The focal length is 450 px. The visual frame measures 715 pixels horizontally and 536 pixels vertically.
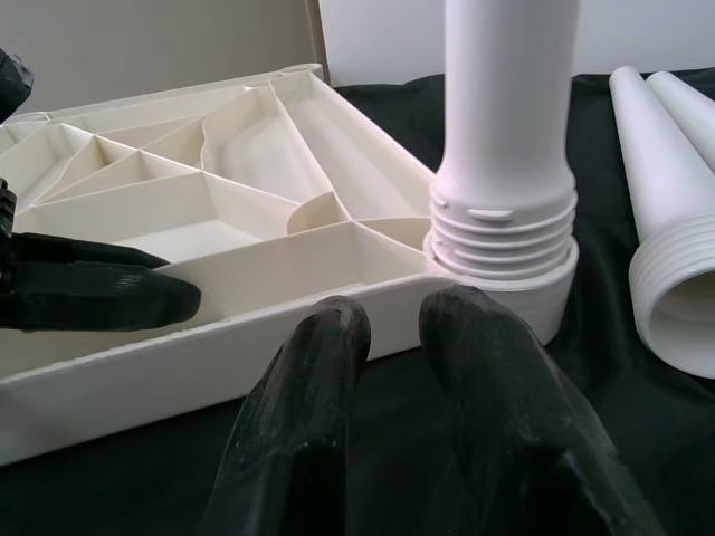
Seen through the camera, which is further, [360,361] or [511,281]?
[511,281]

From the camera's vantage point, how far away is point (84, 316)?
146 millimetres

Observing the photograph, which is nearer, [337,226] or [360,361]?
[360,361]

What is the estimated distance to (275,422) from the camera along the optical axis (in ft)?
0.20

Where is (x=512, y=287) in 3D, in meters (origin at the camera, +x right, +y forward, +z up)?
(0.049, 0.143, -0.008)

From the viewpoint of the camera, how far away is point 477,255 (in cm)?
14.3

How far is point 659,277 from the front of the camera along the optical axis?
0.482 feet

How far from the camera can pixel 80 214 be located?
0.25 meters

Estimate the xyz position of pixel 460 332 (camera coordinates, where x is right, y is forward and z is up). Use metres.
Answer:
(0.018, 0.078, -0.012)

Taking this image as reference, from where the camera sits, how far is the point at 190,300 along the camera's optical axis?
0.570ft

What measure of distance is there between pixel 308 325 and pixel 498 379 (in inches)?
1.29

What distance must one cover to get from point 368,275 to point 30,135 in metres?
0.33

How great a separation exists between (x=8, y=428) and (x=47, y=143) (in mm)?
307

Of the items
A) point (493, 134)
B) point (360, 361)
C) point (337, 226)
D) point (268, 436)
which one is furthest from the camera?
point (337, 226)

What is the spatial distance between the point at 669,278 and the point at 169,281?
170mm

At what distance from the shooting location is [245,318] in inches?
5.55

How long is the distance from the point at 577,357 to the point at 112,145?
0.31m

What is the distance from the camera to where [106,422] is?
0.495ft

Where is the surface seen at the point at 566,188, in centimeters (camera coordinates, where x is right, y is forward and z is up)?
(6.5, 14.0, 2.3)

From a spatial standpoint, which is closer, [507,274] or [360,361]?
[360,361]

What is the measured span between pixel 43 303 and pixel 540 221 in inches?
6.12

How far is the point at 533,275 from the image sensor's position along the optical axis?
0.475 ft

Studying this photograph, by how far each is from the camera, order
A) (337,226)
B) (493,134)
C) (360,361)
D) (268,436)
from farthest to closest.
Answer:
(337,226) → (493,134) → (360,361) → (268,436)
